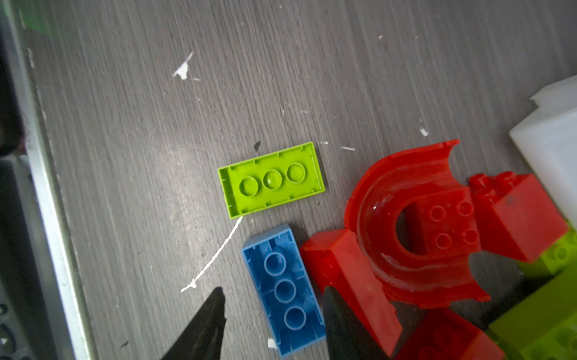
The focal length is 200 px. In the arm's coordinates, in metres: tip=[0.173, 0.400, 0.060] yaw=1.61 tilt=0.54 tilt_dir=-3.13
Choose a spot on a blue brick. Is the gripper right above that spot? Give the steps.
Blue brick: pixel (273, 260)
Where the gripper would land: (273, 273)
Gap right in the image ≈ 0.000 m
Gap up in the image ≈ 0.006 m
Image right, in the arm's axes = (cos(yaw), sin(yaw)) = (cos(1.61), sin(1.61)) = (-0.039, 0.999)
Image up, in the arm's axes = (-sin(yaw), cos(yaw)) = (-0.999, -0.039)
Move = gap right · image right + gap up · image up = 0.000 · (-0.039, 0.999) + 0.006 · (-0.999, -0.039) = (-0.006, 0.000) m
Goal = tip + move = (0.173, 0.400) + (-0.006, 0.000) = (0.167, 0.400) m
Length of the move = √((-0.006)² + 0.000²) = 0.006 m
Lined up (within 0.02 m)? 0.006 < 0.02, so yes
